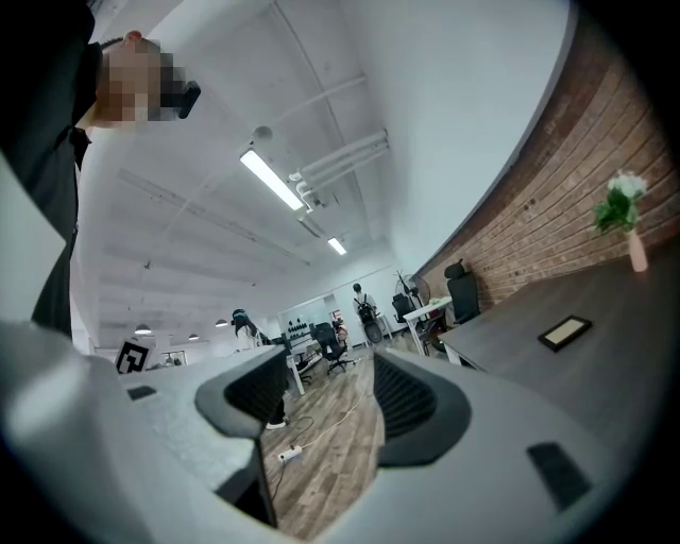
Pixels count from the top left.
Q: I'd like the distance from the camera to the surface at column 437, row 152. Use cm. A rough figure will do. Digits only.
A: 100
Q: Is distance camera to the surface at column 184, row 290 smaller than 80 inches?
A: No.
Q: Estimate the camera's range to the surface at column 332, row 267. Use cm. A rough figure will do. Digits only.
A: 549
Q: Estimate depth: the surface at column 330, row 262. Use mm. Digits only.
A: 5534
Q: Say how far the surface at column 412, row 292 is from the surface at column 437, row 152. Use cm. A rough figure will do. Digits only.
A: 289
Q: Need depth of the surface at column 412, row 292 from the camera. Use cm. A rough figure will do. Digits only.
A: 329
